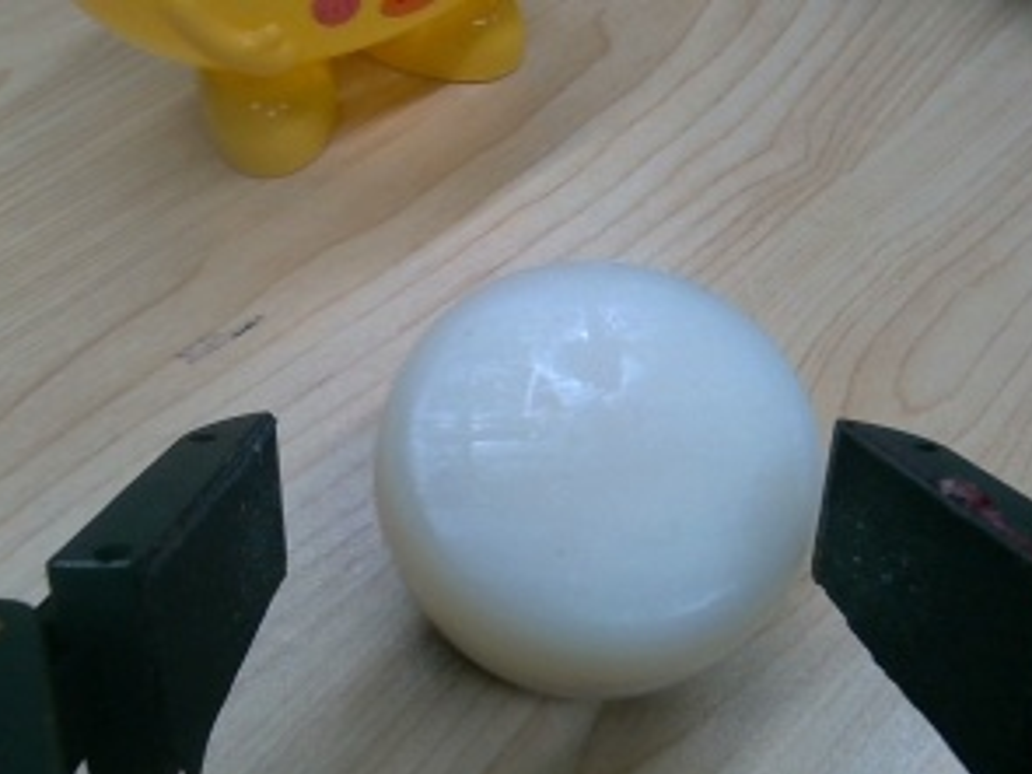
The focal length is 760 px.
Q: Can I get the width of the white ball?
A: Approximately 0.060 m
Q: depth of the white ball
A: Approximately 0.101 m
